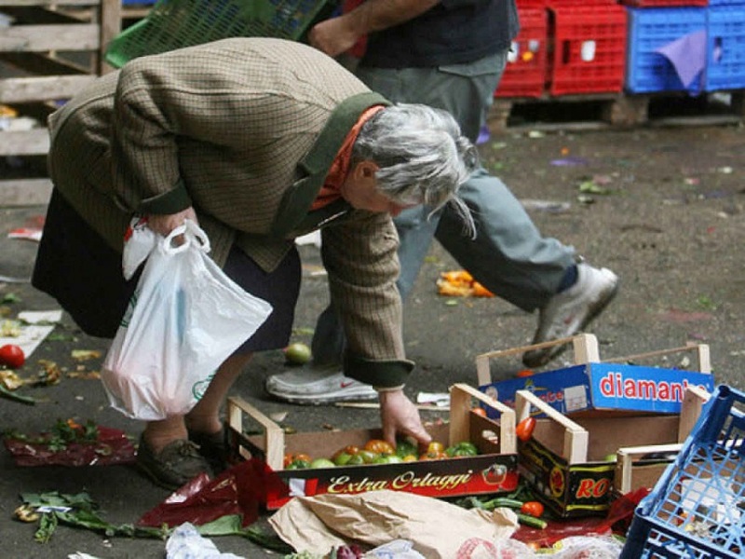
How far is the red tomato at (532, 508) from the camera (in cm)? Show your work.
Edges: (520, 509), (544, 509)
True span ≈ 6.6 cm
Span in pixels = 544 − 520 = 24 px
Focal length ≈ 2720 px
Distance = focal length × true span / span in pixels = 2720 × 6.6 / 24 = 748.0 cm
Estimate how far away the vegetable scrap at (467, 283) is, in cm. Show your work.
Edges: (437, 292), (493, 293)
True span ≈ 23.8 cm
Span in pixels = √((493 − 437)² + (293 − 292)²) = 56 px
Distance = focal length × true span / span in pixels = 2720 × 23.8 / 56 = 1156.0 cm
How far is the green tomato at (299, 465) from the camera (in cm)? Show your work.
Edges: (285, 466), (310, 466)
True span ≈ 6.8 cm
Span in pixels = 310 − 285 = 25 px
Distance = focal length × true span / span in pixels = 2720 × 6.8 / 25 = 739.8 cm
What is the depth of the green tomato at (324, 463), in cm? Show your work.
Edges: (310, 465), (335, 465)
True span ≈ 7.1 cm
Span in pixels = 335 − 310 = 25 px
Distance = focal length × true span / span in pixels = 2720 × 7.1 / 25 = 772.5 cm
